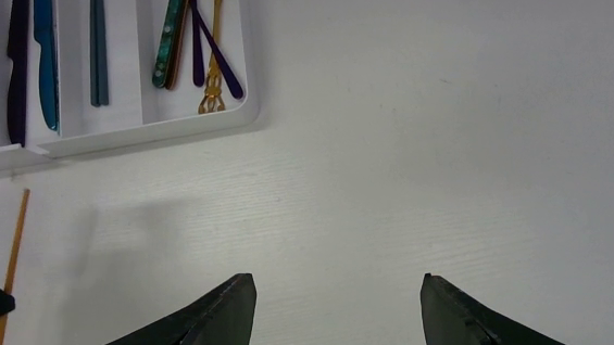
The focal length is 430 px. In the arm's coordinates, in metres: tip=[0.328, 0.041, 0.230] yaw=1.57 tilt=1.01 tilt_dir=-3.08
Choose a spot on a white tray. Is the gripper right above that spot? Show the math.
White tray: at (133, 136)
Going straight down, the gripper lands at: (365, 286)
Offset right in the image ≈ -0.215 m
Offset up in the image ≈ 0.139 m
Image right, in the arm's axes = (cos(yaw), sin(yaw)) = (cos(1.57), sin(1.57)) = (0.001, 1.000)
Image up, in the arm's axes = (-sin(yaw), cos(yaw)) = (-1.000, 0.001)
Move = offset right · image right + offset up · image up = -0.215 · (0.001, 1.000) + 0.139 · (-1.000, 0.001) = (-0.139, -0.215) m
Target = tip + move = (0.328, 0.041) + (-0.139, -0.215) = (0.189, -0.174) m
Distance to move = √((-0.139)² + (-0.215)²) = 0.256 m
Lined up (within 0.02 m)? 0.256 ≥ 0.02, so no
